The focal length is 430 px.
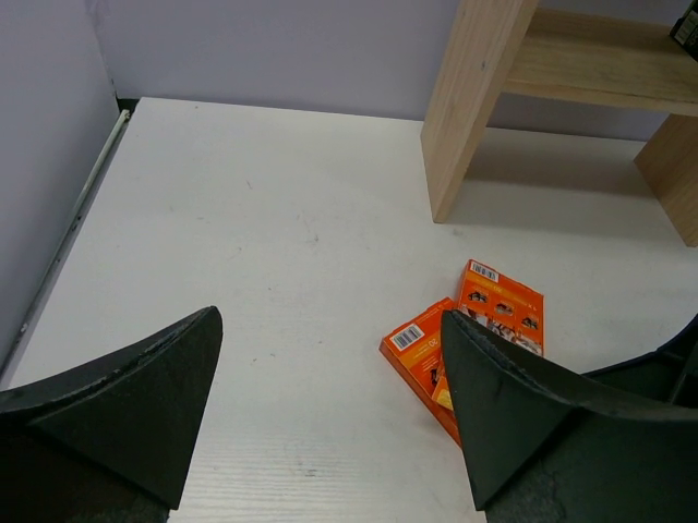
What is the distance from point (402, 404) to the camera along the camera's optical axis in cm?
43.0

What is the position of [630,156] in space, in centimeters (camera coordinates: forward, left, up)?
(74.4, -49.9, 19.4)

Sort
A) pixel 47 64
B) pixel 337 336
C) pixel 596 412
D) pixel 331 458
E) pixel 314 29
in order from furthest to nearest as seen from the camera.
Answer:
pixel 314 29, pixel 47 64, pixel 337 336, pixel 331 458, pixel 596 412

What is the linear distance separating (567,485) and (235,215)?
530 millimetres

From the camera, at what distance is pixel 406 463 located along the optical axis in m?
0.397

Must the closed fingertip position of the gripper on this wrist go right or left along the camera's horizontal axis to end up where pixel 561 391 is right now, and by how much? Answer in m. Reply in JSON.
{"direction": "right", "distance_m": 0.044}

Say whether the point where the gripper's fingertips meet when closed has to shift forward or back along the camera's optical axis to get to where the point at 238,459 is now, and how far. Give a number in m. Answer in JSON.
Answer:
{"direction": "forward", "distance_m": 0.233}

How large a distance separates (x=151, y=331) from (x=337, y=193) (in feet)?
0.986

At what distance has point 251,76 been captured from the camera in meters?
0.664

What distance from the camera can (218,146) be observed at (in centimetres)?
63.2

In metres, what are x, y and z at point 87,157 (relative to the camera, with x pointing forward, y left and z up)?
(0.604, 0.368, 0.155)

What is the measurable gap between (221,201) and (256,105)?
227mm

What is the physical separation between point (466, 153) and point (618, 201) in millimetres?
337

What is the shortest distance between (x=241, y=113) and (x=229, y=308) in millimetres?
363

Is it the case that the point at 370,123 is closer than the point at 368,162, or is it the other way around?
the point at 368,162

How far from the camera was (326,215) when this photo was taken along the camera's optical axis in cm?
57.5

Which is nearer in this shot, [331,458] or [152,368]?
[152,368]

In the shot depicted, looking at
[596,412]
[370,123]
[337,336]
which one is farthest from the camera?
[370,123]

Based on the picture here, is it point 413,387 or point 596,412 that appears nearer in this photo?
point 596,412

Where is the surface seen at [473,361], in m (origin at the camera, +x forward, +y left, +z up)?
(0.115, -0.034, -0.025)

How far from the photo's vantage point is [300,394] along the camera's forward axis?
425 mm

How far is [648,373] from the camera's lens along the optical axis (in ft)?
1.053

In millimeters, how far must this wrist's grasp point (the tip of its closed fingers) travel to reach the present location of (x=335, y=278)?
365

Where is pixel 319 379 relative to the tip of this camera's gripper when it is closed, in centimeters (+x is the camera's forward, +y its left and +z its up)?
(28.7, 2.3, -9.8)

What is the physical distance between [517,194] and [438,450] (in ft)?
1.345

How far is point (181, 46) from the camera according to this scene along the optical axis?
0.622 metres

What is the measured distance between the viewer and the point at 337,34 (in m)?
0.615
